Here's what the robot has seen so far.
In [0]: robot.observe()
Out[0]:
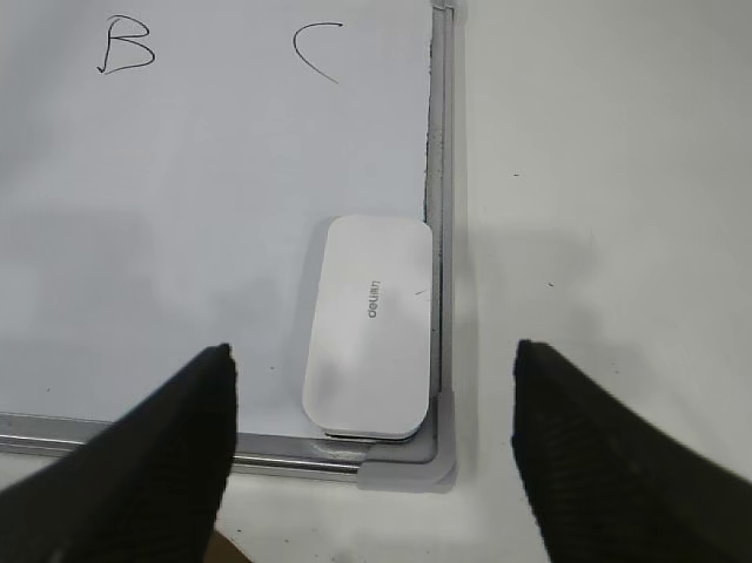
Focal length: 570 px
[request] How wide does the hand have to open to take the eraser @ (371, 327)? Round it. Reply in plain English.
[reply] The physical width of the eraser @ (371, 327) comes out to 6 cm.
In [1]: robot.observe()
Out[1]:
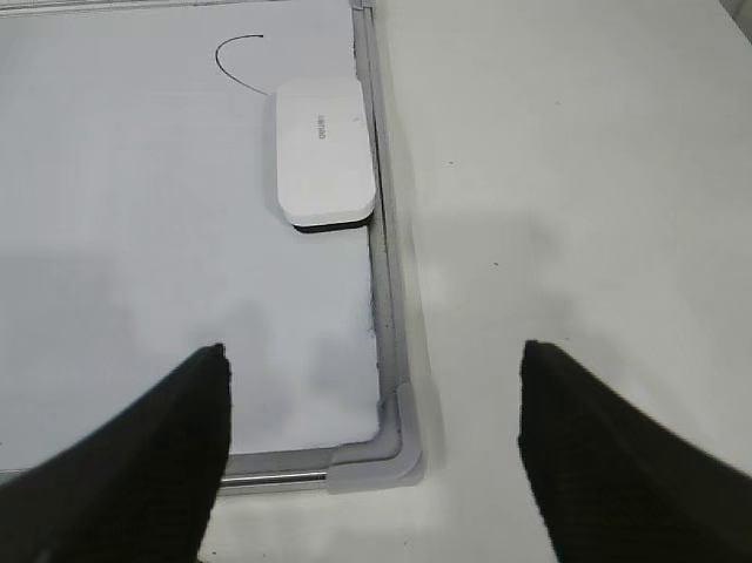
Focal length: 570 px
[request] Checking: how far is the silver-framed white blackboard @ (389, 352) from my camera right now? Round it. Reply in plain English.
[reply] From where the picture was taken, the silver-framed white blackboard @ (389, 352) is about 33 cm away.
